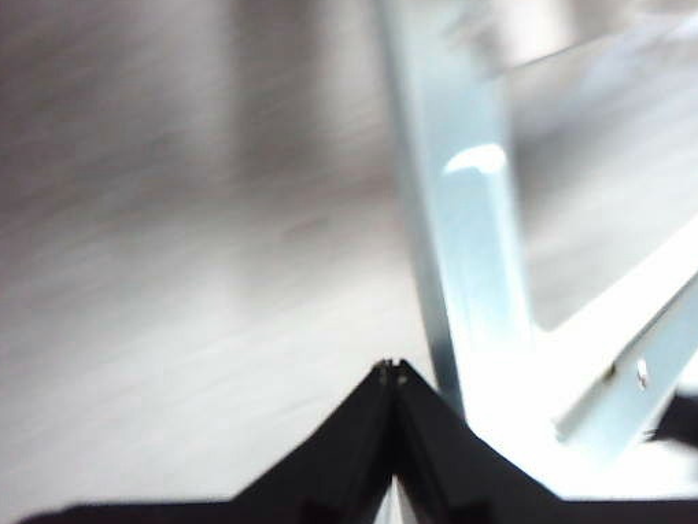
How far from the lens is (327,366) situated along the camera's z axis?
200mm

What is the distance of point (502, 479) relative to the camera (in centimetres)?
8.2

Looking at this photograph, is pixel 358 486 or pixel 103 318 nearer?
pixel 358 486

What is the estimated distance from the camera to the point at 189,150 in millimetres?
146

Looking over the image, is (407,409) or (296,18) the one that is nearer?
(407,409)

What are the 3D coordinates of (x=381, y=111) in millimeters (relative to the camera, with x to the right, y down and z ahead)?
(10, -46, 191)

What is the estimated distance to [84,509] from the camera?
5.9cm

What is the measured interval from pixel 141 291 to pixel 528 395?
0.332ft

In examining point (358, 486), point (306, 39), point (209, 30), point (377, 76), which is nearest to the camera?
point (358, 486)

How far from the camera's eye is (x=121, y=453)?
0.495ft

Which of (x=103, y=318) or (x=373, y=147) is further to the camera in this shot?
(x=373, y=147)

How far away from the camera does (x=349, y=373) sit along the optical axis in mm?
210

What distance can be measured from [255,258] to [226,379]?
33 millimetres

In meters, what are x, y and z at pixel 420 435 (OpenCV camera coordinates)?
(0.011, 0.027, 0.095)

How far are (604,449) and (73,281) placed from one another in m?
0.16

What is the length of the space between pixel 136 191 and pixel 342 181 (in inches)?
2.54

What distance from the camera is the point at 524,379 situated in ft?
0.54

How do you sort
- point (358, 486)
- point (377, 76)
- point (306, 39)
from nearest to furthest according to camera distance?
point (358, 486)
point (306, 39)
point (377, 76)

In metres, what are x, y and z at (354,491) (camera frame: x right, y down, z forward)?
(0.001, 0.030, 0.081)

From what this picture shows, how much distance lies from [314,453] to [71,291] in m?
0.07

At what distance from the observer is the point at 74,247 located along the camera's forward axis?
0.434 ft

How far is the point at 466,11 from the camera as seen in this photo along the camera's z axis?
0.17 m

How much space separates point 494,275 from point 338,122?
0.06m
